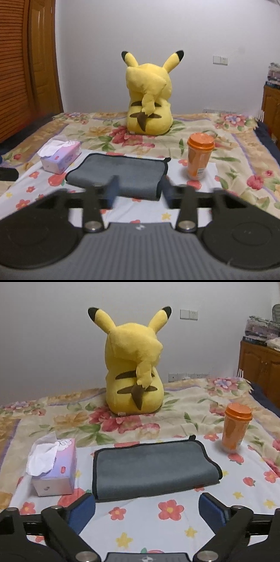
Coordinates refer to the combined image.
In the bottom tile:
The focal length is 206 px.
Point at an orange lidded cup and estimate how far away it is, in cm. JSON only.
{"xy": [236, 429], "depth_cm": 53.7}
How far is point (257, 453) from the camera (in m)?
0.587
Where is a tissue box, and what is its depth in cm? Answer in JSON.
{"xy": [55, 467], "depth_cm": 42.7}
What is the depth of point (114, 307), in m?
1.370
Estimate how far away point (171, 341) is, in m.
1.655
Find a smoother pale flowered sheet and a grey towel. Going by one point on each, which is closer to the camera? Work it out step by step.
Smoother pale flowered sheet: pixel (160, 523), depth ~ 39.1 cm
Grey towel: pixel (155, 470), depth ~ 50.1 cm
Compare the depths: 39.1 < 50.1
Answer: smoother pale flowered sheet
